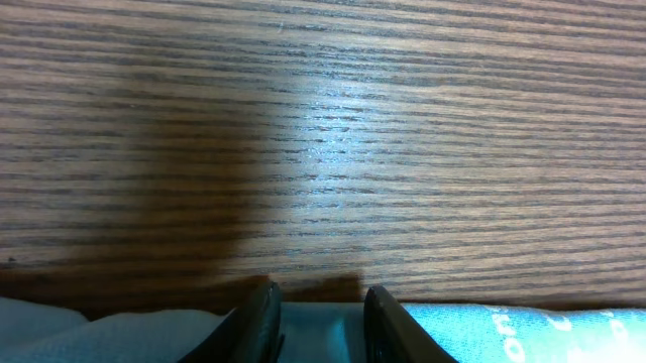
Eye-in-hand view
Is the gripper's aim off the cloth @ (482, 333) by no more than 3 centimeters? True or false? false
